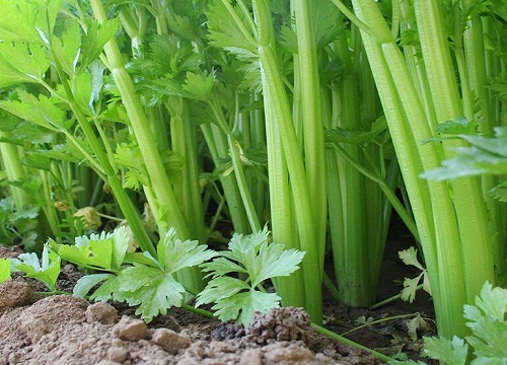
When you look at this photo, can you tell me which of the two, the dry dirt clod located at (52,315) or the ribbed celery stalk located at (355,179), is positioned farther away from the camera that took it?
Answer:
The ribbed celery stalk
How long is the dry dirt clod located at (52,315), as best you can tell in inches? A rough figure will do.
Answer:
3 inches
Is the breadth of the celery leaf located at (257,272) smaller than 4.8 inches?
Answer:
Yes
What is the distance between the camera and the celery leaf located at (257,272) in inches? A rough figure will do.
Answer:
37 inches
